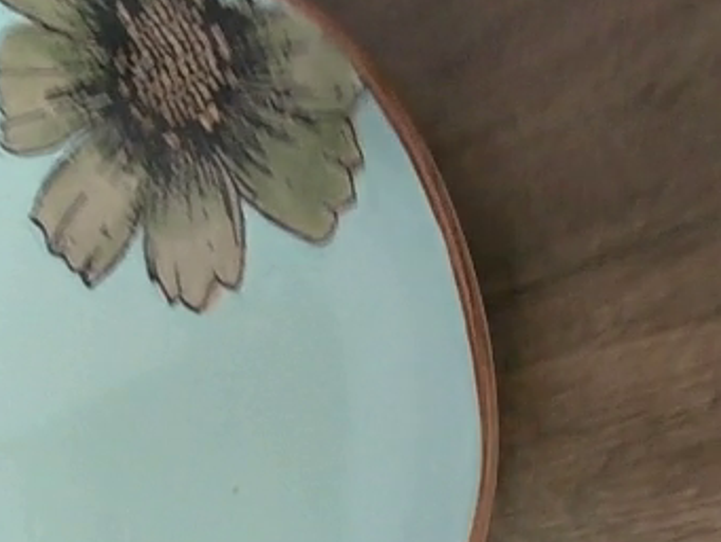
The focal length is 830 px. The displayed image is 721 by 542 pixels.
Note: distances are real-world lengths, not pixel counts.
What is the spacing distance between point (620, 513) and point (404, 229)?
0.064 meters

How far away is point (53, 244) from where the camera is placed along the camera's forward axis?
19.1 cm

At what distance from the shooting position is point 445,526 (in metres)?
0.140

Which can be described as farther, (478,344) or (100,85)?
(100,85)

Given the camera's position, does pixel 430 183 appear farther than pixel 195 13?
No

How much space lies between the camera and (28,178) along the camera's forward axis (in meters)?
0.194

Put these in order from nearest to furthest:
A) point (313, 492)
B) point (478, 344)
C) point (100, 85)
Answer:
1. point (478, 344)
2. point (313, 492)
3. point (100, 85)

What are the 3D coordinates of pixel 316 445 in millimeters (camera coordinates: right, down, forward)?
(-9, 35, 162)

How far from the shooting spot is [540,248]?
0.160m

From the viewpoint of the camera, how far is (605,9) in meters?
0.160

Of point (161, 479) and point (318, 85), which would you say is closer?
point (318, 85)

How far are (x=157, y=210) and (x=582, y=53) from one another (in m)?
0.091

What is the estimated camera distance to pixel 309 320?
0.539 ft

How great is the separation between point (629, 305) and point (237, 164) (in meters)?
0.081

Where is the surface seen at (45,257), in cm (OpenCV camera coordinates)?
(-7.6, -0.3, 19.2)

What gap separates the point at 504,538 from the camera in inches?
6.21

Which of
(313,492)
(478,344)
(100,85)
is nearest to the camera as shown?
(478,344)

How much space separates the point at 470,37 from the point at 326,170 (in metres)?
0.039

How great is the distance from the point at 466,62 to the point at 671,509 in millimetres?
91

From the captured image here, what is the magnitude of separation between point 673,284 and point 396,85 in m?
0.066

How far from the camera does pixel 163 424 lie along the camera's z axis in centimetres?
17.8

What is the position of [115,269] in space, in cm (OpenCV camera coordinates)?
(-5.6, 0.0, 18.4)

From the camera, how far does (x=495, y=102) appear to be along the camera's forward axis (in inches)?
6.52
